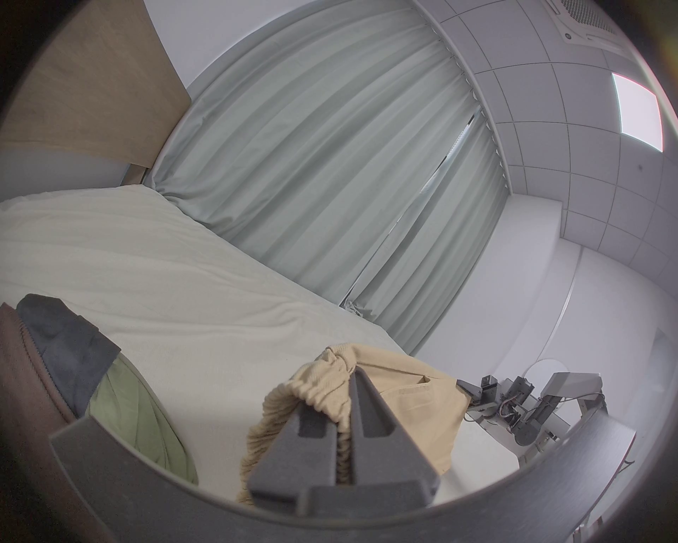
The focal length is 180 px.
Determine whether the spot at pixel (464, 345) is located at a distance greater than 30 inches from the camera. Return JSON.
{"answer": true}
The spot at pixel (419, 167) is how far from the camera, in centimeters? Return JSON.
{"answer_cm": 120.3}
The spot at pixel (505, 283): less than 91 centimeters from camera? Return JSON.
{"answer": false}
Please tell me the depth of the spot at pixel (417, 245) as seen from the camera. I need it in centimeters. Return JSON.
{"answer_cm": 140.0}
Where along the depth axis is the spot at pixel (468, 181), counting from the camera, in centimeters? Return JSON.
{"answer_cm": 141.8}
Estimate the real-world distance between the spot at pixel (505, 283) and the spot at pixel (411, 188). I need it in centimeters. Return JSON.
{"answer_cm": 165.6}
